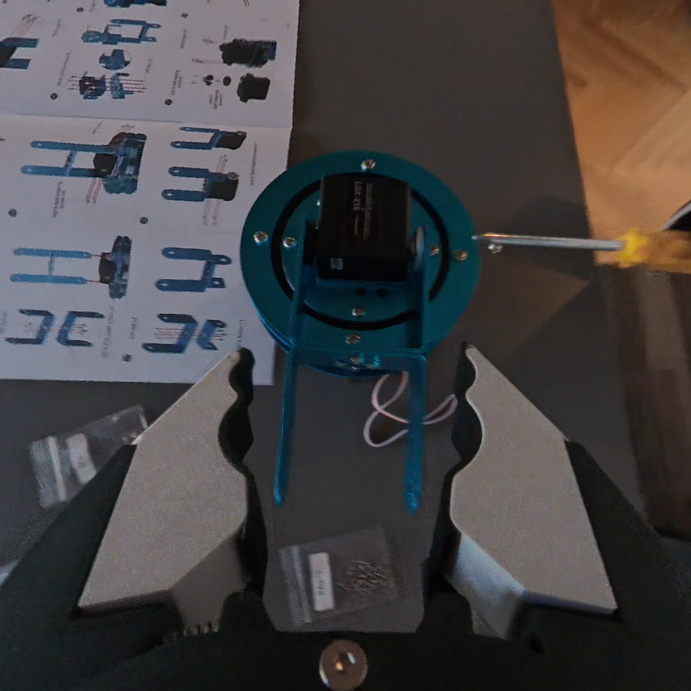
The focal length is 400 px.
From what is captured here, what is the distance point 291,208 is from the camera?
0.218 meters

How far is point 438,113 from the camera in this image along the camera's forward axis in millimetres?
341

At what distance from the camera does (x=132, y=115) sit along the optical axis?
12.96 inches

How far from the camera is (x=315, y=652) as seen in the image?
0.048 metres

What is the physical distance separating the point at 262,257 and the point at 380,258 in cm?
6.2

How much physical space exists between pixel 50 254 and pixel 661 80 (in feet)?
8.411

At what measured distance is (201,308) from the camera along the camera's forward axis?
275 millimetres

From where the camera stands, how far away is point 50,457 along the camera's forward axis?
239 mm

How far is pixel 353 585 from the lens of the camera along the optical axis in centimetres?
21.8

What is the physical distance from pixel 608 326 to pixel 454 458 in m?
0.146

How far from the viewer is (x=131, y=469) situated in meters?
0.083

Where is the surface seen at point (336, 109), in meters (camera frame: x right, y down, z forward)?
(-0.006, -0.183, 0.340)

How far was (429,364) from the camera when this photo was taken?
26.8 centimetres

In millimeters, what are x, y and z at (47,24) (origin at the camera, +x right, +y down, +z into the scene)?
(-239, -255, 361)

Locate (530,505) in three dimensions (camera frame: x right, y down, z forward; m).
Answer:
(0.035, 0.030, 0.072)
